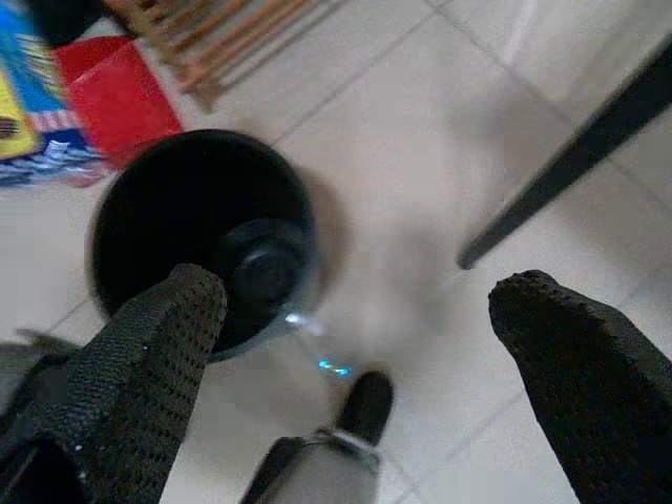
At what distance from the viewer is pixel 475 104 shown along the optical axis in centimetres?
70.8

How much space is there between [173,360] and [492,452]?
65.7 centimetres

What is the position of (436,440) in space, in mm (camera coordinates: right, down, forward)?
(147, 286, 628)

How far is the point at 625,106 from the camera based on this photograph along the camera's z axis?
0.215 m

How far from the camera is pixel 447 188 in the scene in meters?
0.689

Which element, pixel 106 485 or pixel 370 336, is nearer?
pixel 106 485

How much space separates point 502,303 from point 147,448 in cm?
7.8

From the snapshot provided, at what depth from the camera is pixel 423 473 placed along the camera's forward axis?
62.0cm

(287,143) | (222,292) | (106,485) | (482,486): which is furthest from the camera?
(287,143)

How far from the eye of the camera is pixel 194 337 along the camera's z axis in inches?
3.38

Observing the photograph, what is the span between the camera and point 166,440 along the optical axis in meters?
0.073

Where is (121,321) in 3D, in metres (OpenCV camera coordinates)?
(-0.037, 0.013, 0.072)

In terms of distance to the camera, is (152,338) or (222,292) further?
(222,292)

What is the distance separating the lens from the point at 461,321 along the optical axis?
2.126ft

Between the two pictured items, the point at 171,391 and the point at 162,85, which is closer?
the point at 171,391

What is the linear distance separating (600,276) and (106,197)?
685 millimetres

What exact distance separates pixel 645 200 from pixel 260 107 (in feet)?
2.123

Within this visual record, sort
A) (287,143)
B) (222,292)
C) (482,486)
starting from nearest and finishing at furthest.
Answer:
(222,292)
(482,486)
(287,143)

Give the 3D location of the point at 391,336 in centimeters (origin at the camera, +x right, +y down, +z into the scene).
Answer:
(8.4, 13.8, 65.8)

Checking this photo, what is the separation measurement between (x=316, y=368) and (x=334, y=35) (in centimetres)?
57.9

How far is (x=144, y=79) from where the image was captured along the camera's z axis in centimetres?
78.7

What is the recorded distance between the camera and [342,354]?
0.666m

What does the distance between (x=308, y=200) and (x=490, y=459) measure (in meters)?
0.468
